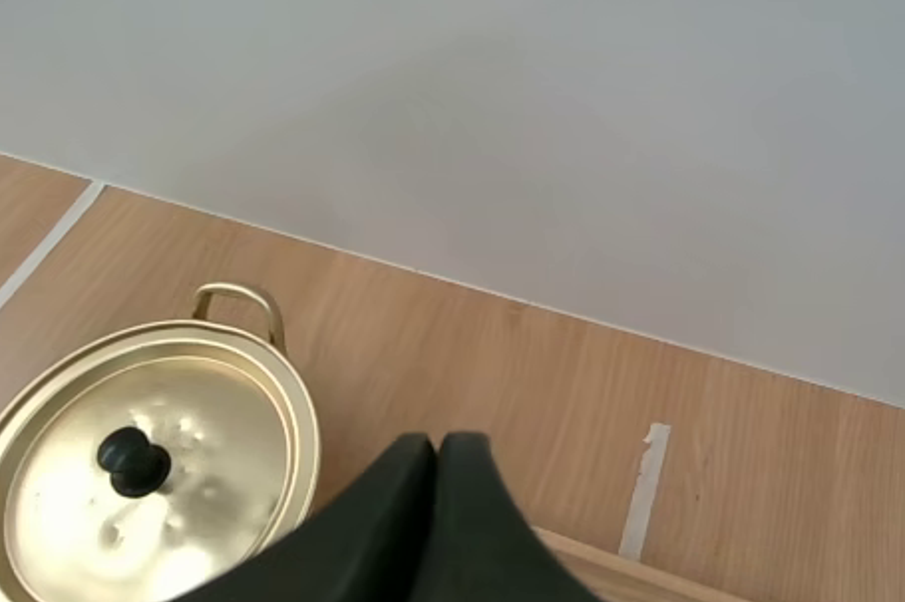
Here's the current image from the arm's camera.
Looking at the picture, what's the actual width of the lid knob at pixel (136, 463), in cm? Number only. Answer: 3.4
